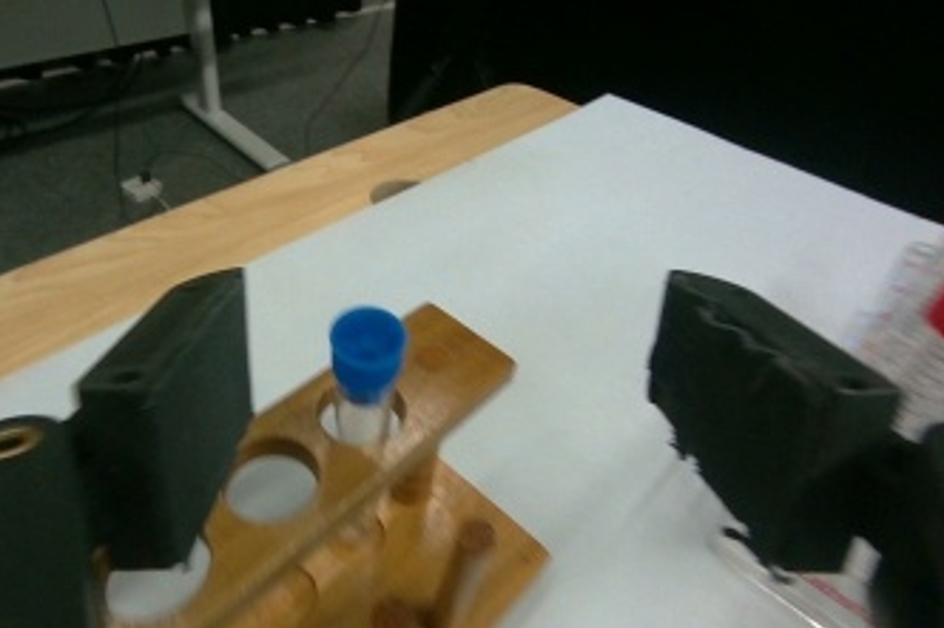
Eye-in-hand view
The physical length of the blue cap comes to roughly 0.021 meters.
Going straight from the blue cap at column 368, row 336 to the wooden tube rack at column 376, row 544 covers 0.106 meters.
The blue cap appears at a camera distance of 0.133 meters.
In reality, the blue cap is 0.014 meters wide.
